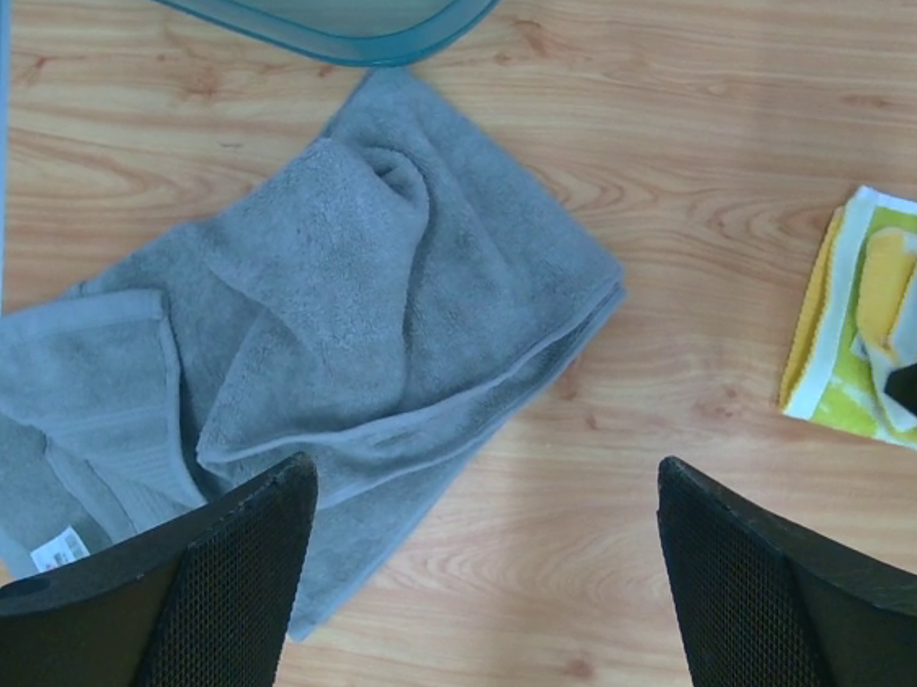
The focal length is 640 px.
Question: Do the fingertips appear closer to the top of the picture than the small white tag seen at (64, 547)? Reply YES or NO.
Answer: YES.

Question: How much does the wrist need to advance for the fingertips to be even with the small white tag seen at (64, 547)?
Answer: Around 80 mm.

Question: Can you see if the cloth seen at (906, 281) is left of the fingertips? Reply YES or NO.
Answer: NO.

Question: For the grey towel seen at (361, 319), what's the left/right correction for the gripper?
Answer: Left by 57 mm.

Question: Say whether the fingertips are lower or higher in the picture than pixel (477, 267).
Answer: Lower.

